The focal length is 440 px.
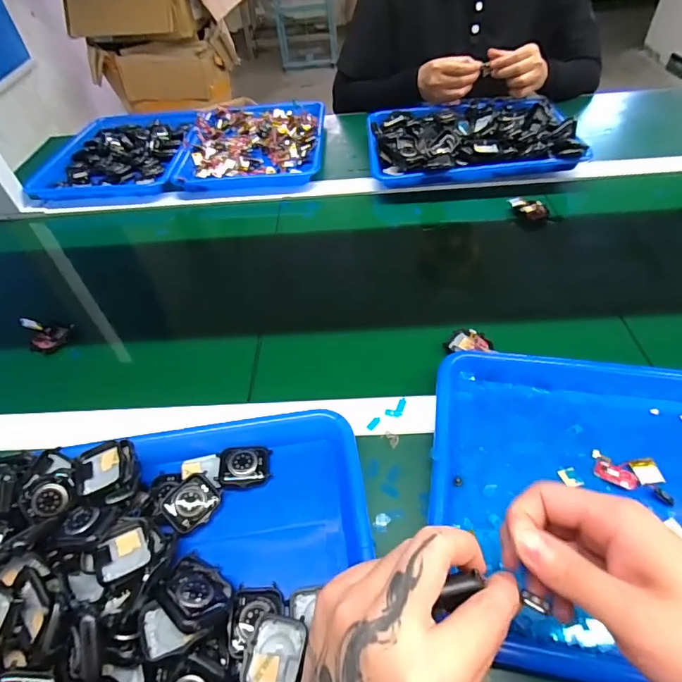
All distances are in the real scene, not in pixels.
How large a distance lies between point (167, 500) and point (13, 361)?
1.877 ft

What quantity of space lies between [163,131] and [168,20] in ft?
3.327

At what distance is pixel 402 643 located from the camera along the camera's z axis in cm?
18.0

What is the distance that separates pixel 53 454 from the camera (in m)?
0.378

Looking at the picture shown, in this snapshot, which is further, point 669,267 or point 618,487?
point 669,267

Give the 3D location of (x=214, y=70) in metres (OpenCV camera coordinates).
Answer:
(-0.487, -1.044, 1.706)

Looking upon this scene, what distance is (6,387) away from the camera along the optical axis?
2.448 ft

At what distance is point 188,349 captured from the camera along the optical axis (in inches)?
48.67

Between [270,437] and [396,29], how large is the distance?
0.828 m

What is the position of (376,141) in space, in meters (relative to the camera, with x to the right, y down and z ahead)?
(0.059, -0.330, 0.732)

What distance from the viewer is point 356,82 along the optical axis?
0.916m

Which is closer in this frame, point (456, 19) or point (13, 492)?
point (13, 492)

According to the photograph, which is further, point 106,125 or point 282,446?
point 106,125

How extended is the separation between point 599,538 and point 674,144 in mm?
1228

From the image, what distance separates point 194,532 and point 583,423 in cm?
35.0

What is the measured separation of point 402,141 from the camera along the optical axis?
27.55 inches

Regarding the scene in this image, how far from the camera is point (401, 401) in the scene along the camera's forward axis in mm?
437

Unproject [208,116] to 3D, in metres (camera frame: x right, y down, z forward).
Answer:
(-0.258, -0.438, 0.864)

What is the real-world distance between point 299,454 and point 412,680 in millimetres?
242

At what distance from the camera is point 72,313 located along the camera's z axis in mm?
851

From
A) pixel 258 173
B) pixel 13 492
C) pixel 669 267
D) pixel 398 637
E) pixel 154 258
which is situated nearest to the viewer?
pixel 398 637

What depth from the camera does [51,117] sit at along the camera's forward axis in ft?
5.249

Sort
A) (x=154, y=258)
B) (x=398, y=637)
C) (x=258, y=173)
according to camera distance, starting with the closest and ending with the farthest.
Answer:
(x=398, y=637) < (x=258, y=173) < (x=154, y=258)
